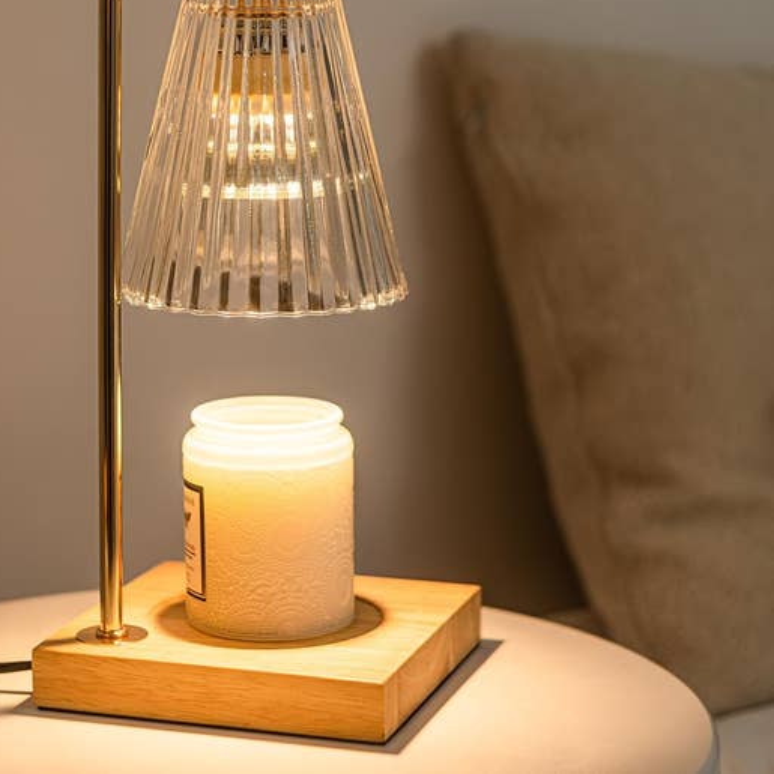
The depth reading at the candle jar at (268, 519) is forty inches.
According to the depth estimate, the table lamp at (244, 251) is thirty-nine inches from the camera.
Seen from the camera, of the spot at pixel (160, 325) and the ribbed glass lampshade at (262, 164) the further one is the spot at pixel (160, 325).
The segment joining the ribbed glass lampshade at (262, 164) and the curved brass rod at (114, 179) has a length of three inches.
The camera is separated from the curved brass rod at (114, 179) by forty inches.
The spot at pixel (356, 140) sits forty inches from the camera.
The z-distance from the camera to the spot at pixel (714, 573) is forty-eight inches.
